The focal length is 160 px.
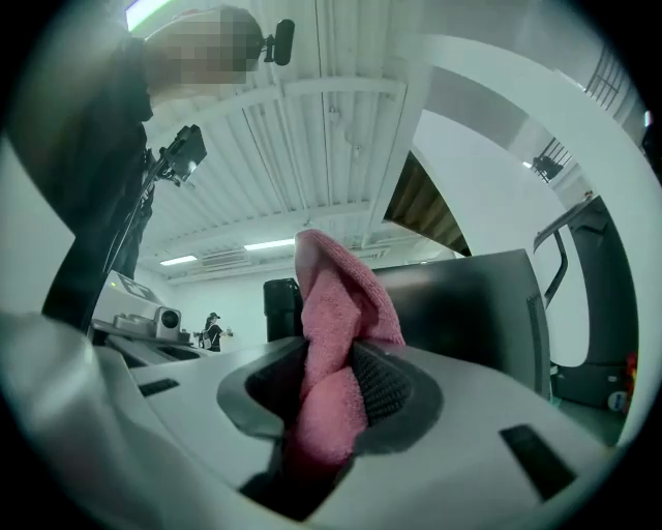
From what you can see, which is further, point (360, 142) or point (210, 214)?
point (210, 214)

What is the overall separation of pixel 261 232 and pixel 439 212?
3.078m

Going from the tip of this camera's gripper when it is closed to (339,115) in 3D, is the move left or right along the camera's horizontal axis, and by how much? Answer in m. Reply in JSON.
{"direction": "right", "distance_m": 0.120}

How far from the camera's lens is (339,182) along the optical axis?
2.095 m

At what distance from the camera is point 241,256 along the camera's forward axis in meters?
3.112

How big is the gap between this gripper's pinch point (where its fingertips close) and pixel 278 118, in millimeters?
1884

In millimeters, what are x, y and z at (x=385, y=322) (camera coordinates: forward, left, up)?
(101, -39, -43)

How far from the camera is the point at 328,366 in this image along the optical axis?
0.091 meters

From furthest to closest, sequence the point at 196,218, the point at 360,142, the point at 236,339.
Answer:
the point at 236,339
the point at 196,218
the point at 360,142

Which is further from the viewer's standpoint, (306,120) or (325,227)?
(325,227)

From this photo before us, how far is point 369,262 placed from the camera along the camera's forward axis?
151.72 inches

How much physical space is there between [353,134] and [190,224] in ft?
9.694

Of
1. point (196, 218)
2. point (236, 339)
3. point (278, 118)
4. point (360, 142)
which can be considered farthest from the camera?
point (236, 339)

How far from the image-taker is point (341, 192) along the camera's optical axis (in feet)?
7.450

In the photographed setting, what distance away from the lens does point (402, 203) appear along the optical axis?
2299mm

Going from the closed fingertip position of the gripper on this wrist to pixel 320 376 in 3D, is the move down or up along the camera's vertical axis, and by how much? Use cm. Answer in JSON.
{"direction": "down", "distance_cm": 2.3}

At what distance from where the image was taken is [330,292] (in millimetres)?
107

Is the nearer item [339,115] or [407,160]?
[339,115]

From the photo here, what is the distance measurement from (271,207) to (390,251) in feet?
9.546

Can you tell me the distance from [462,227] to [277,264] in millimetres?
3378

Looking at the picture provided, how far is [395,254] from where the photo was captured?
3929 millimetres

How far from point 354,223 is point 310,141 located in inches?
69.51

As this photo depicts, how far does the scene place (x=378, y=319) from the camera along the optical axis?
0.102 metres

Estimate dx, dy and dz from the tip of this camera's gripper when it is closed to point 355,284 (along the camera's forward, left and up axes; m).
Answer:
(0.002, -0.026, 0.036)

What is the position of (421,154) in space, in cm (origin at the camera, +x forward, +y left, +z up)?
(124.1, -91.9, 104.5)

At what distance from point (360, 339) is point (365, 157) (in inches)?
85.89

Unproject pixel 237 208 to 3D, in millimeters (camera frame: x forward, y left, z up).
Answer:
(2200, 1439, 816)
